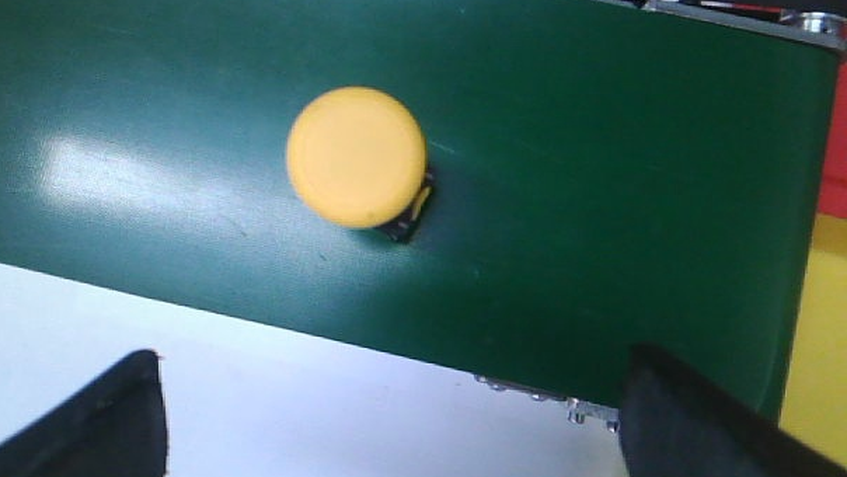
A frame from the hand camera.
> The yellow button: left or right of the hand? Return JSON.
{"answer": "left"}
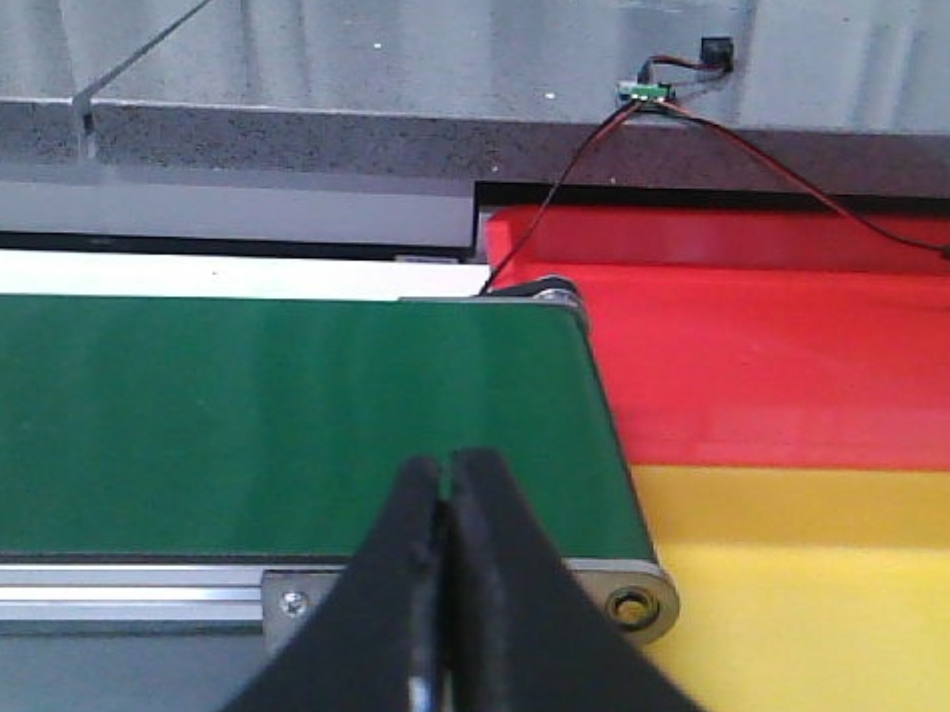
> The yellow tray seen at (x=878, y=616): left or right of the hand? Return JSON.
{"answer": "right"}
